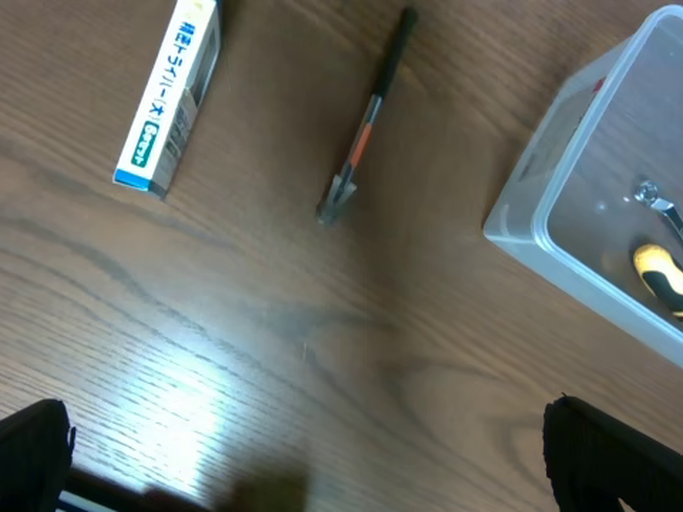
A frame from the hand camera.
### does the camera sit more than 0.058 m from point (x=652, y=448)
yes

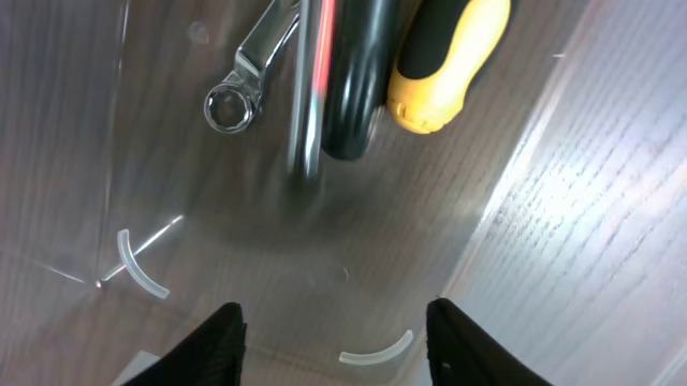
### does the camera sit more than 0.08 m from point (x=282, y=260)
yes

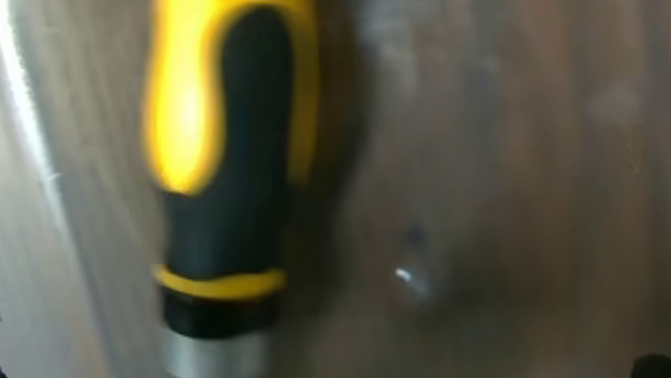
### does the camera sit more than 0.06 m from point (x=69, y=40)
yes

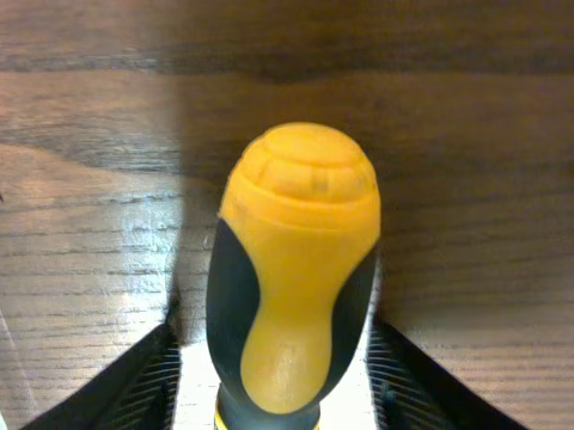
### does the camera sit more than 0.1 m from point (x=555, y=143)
no

